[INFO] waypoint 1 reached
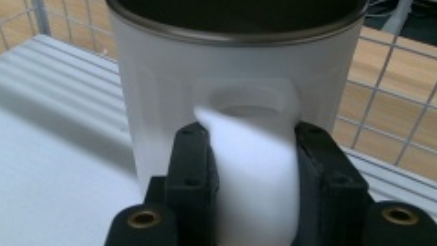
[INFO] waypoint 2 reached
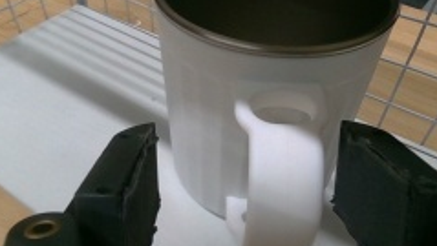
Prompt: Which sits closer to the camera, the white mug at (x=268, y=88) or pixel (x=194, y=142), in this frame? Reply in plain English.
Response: The white mug at (x=268, y=88), by the look of it.

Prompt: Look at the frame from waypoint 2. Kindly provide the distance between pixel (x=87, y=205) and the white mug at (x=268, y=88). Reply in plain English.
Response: About 2.9 inches.

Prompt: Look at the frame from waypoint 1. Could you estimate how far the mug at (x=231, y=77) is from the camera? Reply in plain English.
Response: Estimated at 3.6 inches.

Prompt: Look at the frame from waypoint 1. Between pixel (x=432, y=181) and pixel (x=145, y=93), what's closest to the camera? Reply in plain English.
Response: Going with pixel (x=145, y=93).

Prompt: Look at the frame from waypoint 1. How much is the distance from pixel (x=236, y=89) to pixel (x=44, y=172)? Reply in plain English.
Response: Around 6.1 inches.

